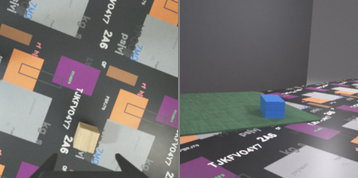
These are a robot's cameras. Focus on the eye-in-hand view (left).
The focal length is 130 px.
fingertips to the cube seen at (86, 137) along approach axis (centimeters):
6
